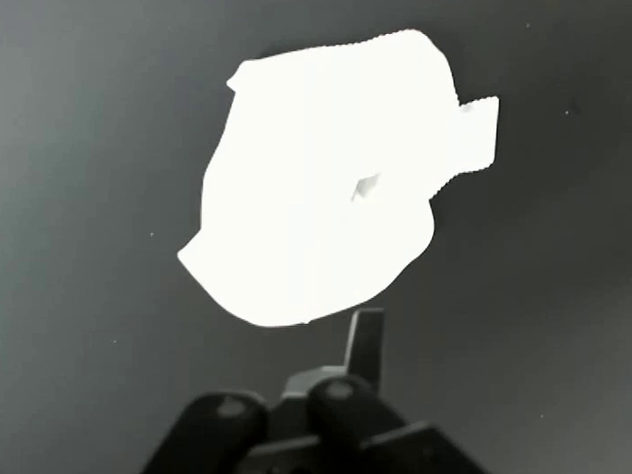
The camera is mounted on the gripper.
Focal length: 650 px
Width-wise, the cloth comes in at 13.3 centimeters.
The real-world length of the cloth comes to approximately 18.8 centimeters.
